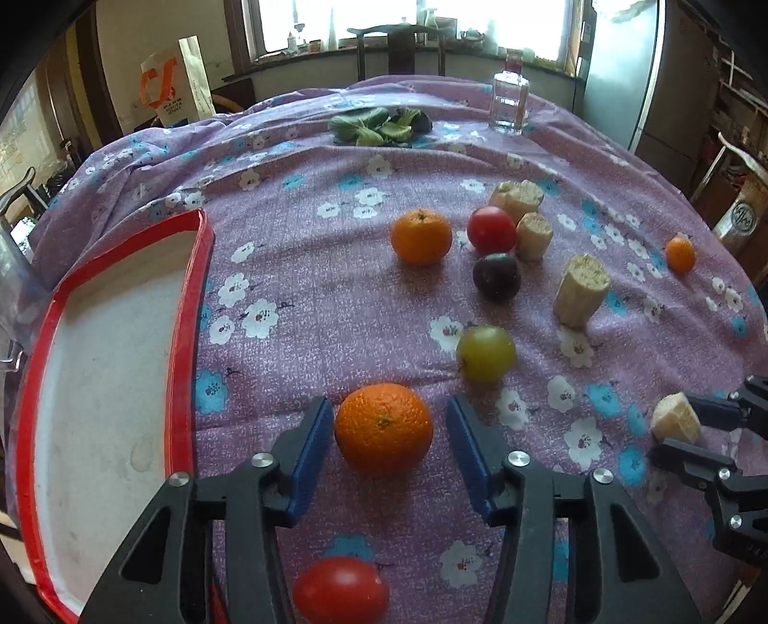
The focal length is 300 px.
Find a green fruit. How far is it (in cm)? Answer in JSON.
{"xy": [486, 352], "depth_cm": 12.1}
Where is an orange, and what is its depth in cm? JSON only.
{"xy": [383, 427], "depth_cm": 9.6}
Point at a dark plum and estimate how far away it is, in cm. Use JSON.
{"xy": [497, 276], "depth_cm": 14.8}
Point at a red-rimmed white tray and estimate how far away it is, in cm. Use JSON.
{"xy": [190, 307], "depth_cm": 13.8}
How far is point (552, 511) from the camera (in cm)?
5.5
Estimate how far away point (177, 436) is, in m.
0.10
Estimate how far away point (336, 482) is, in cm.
11.1
